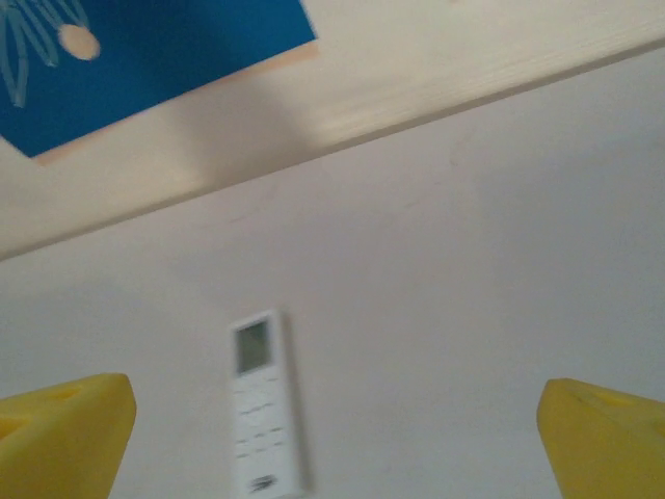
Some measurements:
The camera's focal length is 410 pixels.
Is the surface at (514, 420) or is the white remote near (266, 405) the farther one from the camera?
white remote near (266, 405)
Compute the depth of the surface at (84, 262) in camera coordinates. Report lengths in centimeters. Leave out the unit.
57.4
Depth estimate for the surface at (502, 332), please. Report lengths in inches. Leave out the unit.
11.6
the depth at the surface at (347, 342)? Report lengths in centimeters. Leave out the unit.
34.0
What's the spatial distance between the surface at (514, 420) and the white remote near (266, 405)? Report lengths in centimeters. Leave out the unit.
18.8
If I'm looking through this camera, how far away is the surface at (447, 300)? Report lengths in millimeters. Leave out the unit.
327
